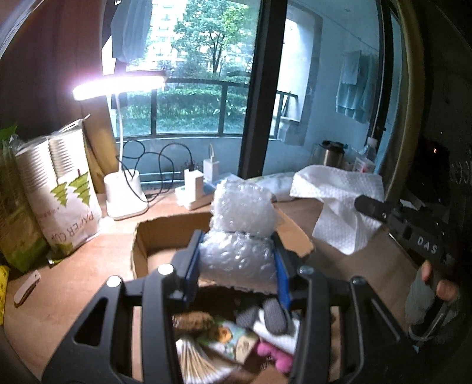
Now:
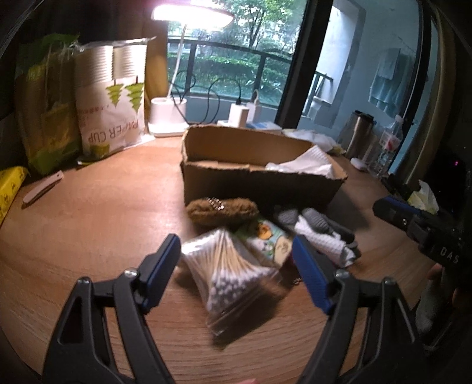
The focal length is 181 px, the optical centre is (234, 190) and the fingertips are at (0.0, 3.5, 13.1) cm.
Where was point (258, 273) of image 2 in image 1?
[220, 375]
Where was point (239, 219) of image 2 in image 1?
[196, 331]
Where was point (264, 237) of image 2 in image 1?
[224, 341]
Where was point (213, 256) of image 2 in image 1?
[180, 365]
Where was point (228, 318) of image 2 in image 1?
out of view
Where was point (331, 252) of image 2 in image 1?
[289, 353]
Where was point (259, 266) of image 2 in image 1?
[221, 367]
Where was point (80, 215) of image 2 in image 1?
[65, 320]
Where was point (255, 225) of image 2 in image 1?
[215, 330]
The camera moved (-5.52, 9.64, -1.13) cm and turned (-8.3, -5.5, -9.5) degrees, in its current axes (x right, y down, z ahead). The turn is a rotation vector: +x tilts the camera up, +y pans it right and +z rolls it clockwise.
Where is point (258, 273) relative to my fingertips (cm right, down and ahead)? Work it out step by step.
Same point in image 1: (220, 375)
Lens distortion: too large to triangulate
Depth ≈ 15.4 cm
Right of the camera ≈ 2.2 cm
Down from the camera ≈ 7.6 cm
From the fingertips = (right, down, depth) - fingertips = (2.2, 7.6, 15.4) - (0.0, 3.5, 13.1) = (2.2, 4.1, 2.3) cm
Is that point where the fingertips would close? no
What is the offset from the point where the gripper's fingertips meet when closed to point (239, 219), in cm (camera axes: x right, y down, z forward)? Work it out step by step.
Same point in image 1: (196, 331)
Lens distortion: too large to triangulate
Depth ≈ 19.5 cm
Right of the camera = (x - centre x) × depth / focal length = (239 - 234) × 19.5 / 181 = 0.5 cm
Down from the camera = (y - centre y) × depth / focal length = (219 - 190) × 19.5 / 181 = 3.1 cm
From the fingertips = (right, down, depth) - fingertips = (0.5, 3.1, 19.5) - (0.0, 3.5, 13.1) = (0.5, -0.4, 6.4) cm
Is that point where the fingertips would close? no
